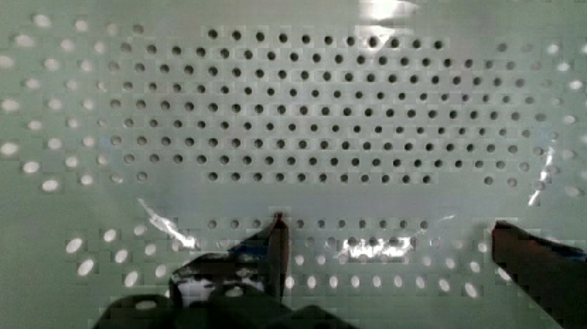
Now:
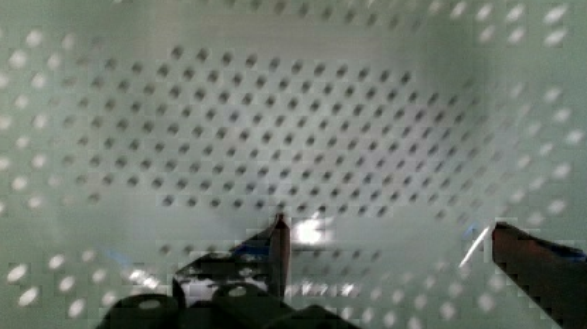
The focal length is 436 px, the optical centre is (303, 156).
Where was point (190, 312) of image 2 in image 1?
on the gripper
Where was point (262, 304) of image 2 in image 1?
on the gripper
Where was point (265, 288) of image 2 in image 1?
on the gripper
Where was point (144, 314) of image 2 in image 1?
on the gripper
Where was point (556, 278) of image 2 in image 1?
on the gripper
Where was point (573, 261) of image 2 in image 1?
on the gripper
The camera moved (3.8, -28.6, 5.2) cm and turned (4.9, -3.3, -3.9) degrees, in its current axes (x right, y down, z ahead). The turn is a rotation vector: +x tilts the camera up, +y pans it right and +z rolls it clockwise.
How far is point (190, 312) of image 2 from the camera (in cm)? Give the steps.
Match in image 1: it moves with the camera, so can't triangulate
Depth by eye: about 9.9 cm
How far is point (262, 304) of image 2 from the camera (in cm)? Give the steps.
Match in image 1: it moves with the camera, so can't triangulate
Depth by eye: about 9.8 cm
